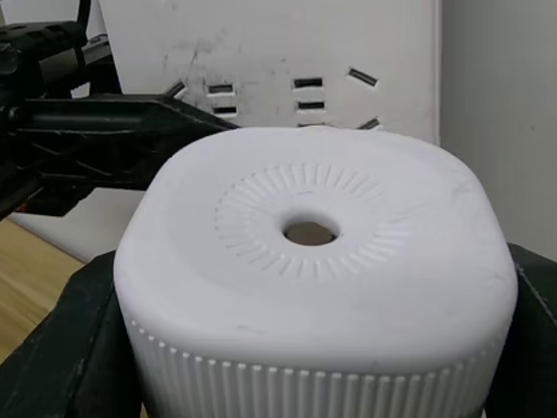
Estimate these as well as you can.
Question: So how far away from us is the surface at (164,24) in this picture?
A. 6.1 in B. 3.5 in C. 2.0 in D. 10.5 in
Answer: A

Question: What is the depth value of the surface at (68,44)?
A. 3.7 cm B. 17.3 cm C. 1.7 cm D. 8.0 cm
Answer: B

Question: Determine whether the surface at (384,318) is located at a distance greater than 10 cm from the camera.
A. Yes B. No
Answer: B

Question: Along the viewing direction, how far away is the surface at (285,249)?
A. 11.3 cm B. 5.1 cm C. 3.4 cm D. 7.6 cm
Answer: D

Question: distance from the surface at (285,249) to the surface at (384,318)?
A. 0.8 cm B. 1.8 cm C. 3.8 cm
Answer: B

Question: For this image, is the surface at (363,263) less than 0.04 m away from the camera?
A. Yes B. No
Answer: B

